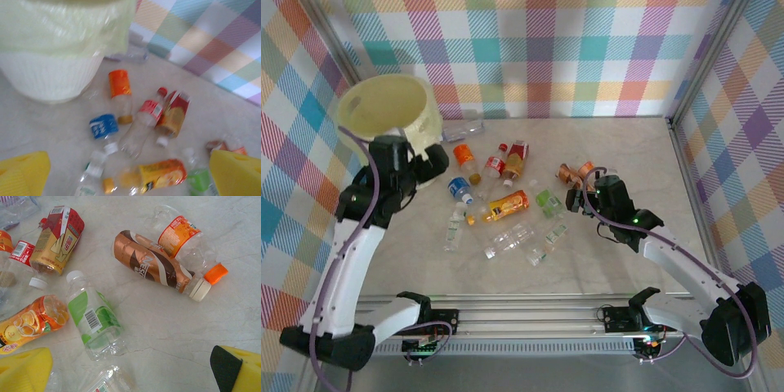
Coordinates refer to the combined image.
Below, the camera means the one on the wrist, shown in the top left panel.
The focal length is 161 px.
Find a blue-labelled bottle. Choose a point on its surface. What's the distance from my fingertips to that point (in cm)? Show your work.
Where the fingertips would meet: pixel (129, 159), depth ~ 9.3 cm
Blue-labelled bottle: pixel (103, 126), depth ~ 36.8 cm
Forward = object depth - fingertip depth = 36.8 - 9.3 = 27.5 cm
Right of the fingertips ~ -5.8 cm
Down from the fingertips ~ 3.0 cm
Straight-line distance = sqrt(forward**2 + right**2 + down**2) = sqrt(27.5**2 + (-5.8)**2 + 3.0**2) = 28.3 cm
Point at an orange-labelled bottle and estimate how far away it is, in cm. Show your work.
Pixel: (120, 88)
Edge pixels: (118, 70), (125, 123)
Size in the image = sqrt((125 - 118)**2 + (123 - 70)**2) = 53 px
Actual size ~ 15.0 cm
Distance = focal length * actual size / size in the image = 161 * 15.0 / 53 = 45.6 cm
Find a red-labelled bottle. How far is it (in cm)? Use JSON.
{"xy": [142, 126], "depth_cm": 43.2}
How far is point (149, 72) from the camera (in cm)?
57.7
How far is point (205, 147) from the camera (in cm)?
52.4
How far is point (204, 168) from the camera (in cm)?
42.9
